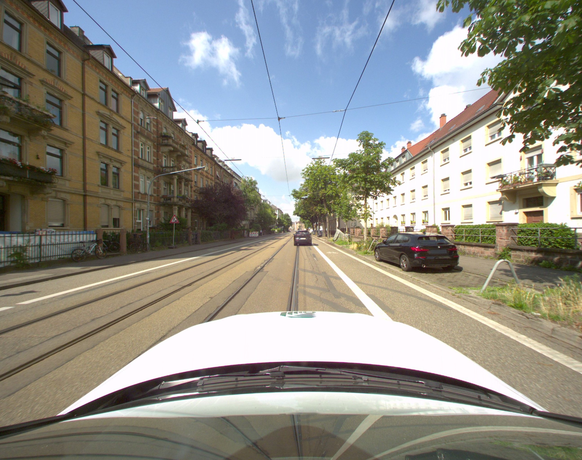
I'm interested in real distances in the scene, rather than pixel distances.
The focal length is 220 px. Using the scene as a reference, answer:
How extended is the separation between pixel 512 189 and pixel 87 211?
31.3 metres

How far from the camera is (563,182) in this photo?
12233mm

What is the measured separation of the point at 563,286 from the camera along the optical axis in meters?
4.07

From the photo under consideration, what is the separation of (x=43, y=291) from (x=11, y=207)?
46.6 feet

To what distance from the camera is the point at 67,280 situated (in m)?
7.22

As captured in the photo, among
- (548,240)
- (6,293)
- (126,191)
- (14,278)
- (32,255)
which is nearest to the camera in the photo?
(6,293)

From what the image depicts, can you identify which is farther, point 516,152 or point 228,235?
point 228,235

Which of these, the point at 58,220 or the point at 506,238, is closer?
the point at 506,238

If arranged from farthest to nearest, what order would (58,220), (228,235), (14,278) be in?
(228,235)
(58,220)
(14,278)

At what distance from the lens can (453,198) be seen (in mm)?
21007

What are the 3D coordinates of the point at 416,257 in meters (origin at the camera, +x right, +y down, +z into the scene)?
(4.27, 0.98, 7.65)

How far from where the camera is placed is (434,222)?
942 inches

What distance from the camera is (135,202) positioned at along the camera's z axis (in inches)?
898

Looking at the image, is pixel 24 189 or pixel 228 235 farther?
pixel 228 235

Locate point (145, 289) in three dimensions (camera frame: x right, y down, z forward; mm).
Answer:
(-3981, 1588, 5808)

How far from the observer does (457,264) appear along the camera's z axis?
7534 millimetres

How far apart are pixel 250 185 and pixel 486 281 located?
48.5 meters

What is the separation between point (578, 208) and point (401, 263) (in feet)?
38.7

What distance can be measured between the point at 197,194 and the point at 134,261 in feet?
90.3

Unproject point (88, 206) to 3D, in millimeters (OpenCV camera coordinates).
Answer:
(-16725, -1798, 17599)

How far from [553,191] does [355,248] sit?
38.0ft

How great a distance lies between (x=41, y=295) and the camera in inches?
213

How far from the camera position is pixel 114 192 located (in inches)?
791
